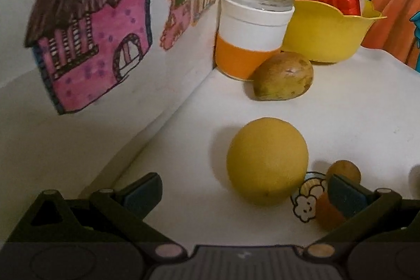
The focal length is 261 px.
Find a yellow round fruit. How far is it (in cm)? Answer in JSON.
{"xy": [267, 160], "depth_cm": 15.4}
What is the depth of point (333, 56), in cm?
35.7
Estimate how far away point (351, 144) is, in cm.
24.8
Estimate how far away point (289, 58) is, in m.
0.269
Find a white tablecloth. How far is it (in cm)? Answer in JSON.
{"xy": [365, 108], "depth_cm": 30.8}
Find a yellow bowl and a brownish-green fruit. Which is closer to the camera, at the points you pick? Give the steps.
Yellow bowl: pixel (327, 33), depth ≈ 31.9 cm
Brownish-green fruit: pixel (283, 76), depth ≈ 26.2 cm
Comparison: 26.2 < 31.9
Answer: brownish-green fruit
